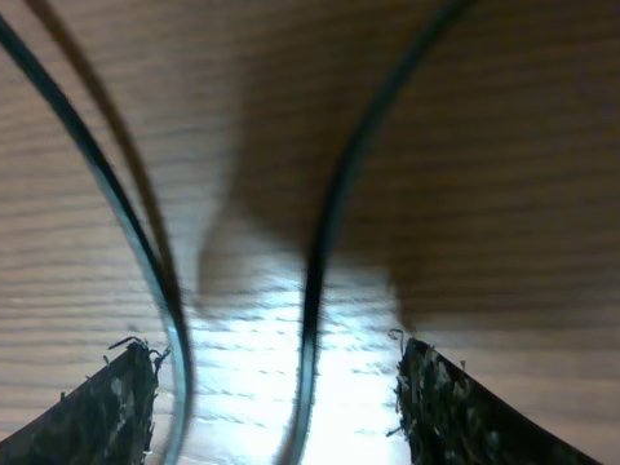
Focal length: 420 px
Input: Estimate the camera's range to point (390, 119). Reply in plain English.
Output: The depth is 10 centimeters.
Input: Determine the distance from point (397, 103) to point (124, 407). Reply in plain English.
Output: Roughly 8 centimeters.
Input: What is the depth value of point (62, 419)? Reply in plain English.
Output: 6 centimeters from the camera.
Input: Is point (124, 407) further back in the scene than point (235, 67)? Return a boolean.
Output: False
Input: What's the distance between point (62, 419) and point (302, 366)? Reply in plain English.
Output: Best guess: 7 centimeters.
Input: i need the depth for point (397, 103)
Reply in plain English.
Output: 10 centimeters from the camera.
